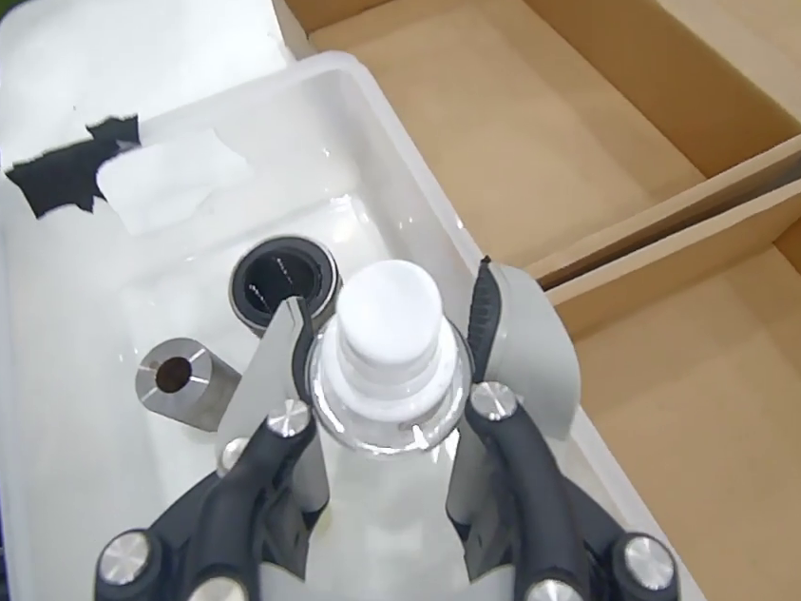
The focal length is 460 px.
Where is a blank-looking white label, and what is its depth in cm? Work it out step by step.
Position in the image: (173, 180)
Endpoints: (108, 205), (237, 152)
Size in the image = √((237 - 108)² + (205 - 152)²) = 139 px
Real size ≈ 7.4 cm
Depth = focal length × real size / size in the image = 460 × 7.4 / 139 = 24.5 cm
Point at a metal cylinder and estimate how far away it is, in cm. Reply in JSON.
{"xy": [181, 387], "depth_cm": 22.6}
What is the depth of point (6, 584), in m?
0.491
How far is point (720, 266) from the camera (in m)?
0.262
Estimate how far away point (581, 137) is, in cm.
32.0
